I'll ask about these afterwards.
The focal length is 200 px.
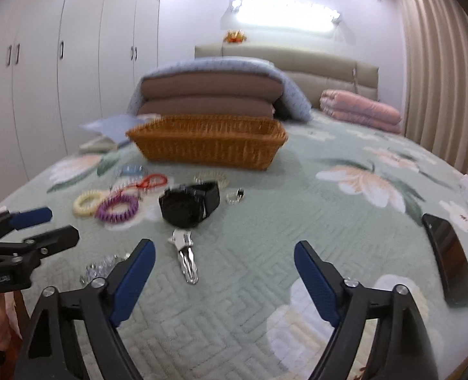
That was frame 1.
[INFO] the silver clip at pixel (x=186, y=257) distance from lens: 15.7 cm.
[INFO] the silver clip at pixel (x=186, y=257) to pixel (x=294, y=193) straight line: 17.1 cm.
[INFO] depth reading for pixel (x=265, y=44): 151.5 cm.
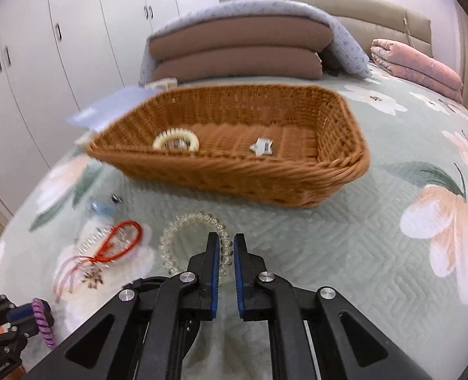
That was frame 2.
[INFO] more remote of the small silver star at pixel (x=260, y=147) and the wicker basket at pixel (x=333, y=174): The small silver star.
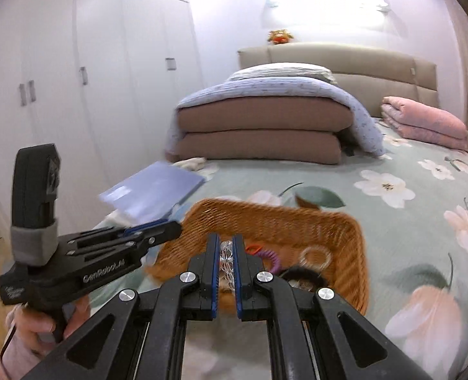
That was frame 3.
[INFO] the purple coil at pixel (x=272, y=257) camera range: 27.8 cm.
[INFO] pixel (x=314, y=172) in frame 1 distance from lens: 33.1 cm.
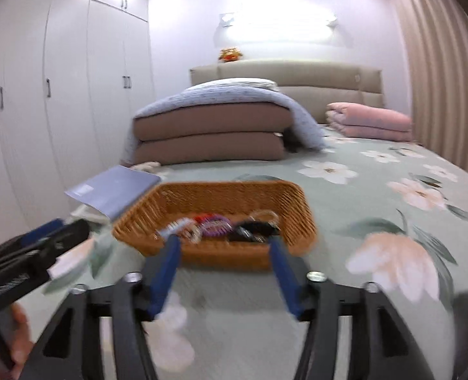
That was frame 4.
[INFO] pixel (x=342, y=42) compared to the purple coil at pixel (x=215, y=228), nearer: The purple coil at pixel (x=215, y=228).
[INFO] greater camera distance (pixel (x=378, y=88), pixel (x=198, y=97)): Pixel (x=378, y=88).
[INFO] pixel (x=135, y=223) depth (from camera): 29.6 cm.
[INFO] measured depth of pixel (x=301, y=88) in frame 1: 158.2 cm.
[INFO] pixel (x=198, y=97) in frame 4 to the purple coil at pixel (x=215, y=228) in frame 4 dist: 55.6 cm.
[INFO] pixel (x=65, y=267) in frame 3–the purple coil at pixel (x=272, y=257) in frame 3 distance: 25.9 cm.
